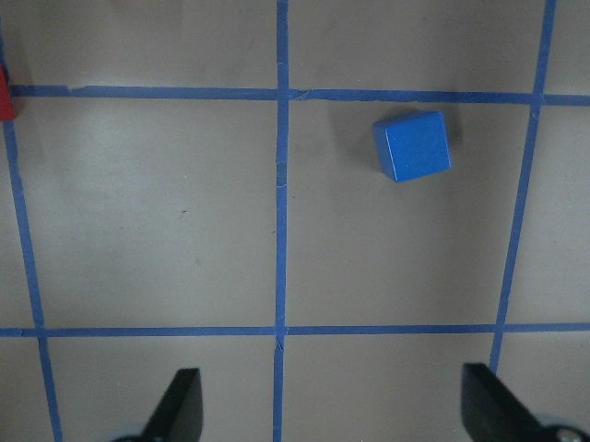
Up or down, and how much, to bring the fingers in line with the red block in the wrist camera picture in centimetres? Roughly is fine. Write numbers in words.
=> up by thirteen centimetres
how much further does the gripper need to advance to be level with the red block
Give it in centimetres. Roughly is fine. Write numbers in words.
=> twenty-three centimetres
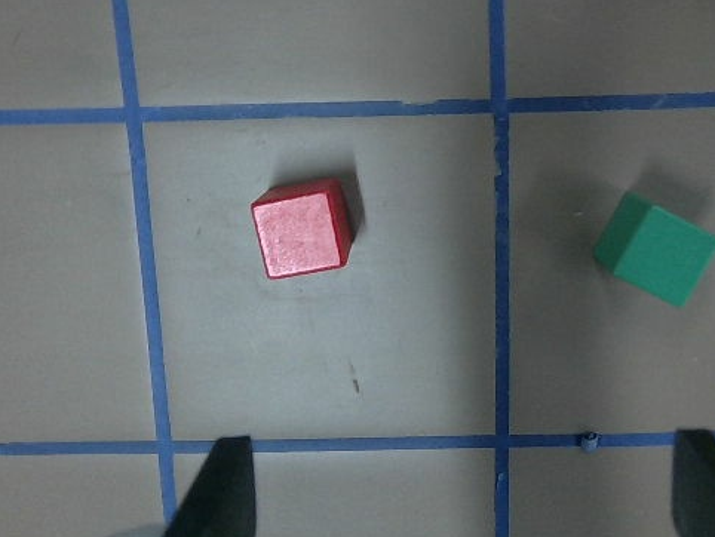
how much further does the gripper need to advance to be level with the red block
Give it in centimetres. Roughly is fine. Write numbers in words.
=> twenty-five centimetres
